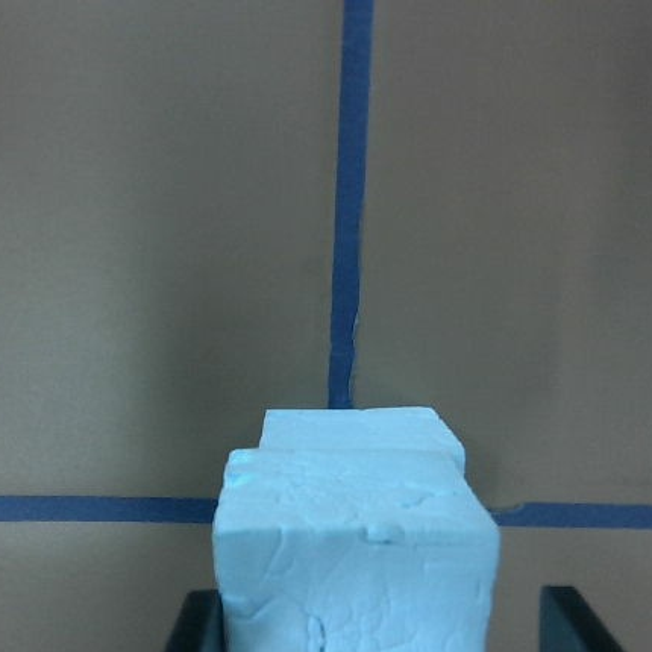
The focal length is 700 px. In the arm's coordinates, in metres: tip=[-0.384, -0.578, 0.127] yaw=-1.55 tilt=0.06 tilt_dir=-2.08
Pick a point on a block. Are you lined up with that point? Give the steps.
Block: at (358, 554)
Spot straight below the gripper: (375, 607)
Error right in the picture ≈ -0.004 m
Error up in the picture ≈ 0.013 m
Picture right, in the arm's axes = (cos(yaw), sin(yaw)) = (cos(-1.55), sin(-1.55)) = (0.021, -1.000)
Picture up, in the arm's axes = (-sin(yaw), cos(yaw)) = (1.000, 0.021)
Move = error right * picture right + error up * picture up = -0.004 * (0.021, -1.000) + 0.013 * (1.000, 0.021) = (0.013, 0.004) m
Goal = tip + move = (-0.384, -0.578) + (0.013, 0.004) = (-0.371, -0.574) m
Distance to move = sqrt(0.013^2 + 0.004^2) = 0.014 m
Lined up (within 0.02 m)? 0.014 < 0.02, so yes
